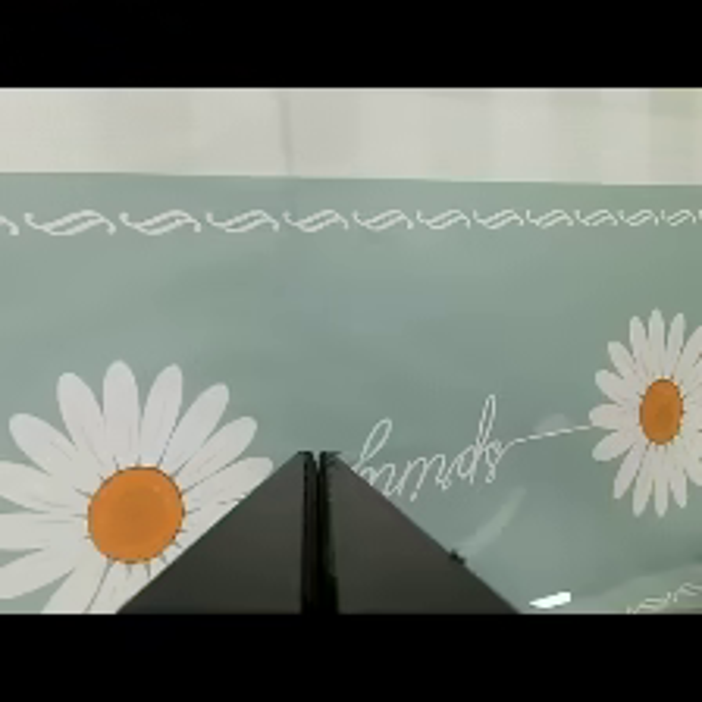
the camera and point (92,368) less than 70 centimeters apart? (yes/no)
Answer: Yes
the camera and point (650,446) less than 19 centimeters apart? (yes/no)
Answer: No
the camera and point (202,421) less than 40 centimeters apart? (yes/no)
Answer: Yes
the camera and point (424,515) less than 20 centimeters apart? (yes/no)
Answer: No
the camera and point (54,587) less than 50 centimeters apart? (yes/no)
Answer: Yes
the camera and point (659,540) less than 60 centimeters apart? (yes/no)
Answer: Yes
